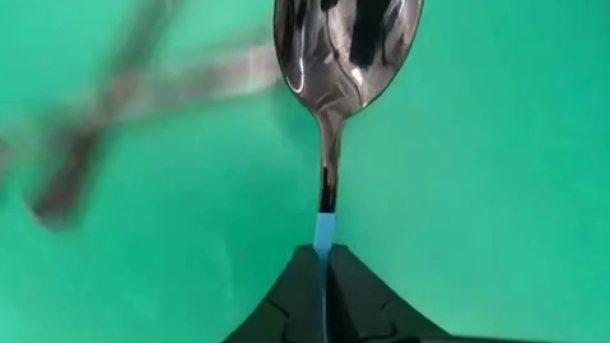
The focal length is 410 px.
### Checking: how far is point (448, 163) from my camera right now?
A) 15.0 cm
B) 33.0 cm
A

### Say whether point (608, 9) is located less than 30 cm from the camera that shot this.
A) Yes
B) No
A

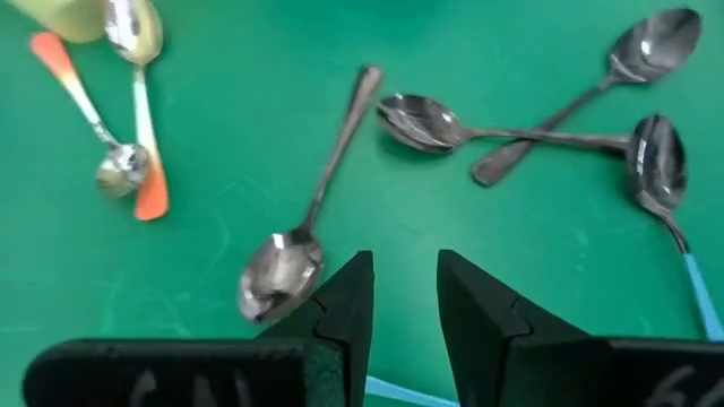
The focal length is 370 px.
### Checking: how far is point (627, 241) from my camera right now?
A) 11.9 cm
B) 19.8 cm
B

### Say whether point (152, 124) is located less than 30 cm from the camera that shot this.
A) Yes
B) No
A

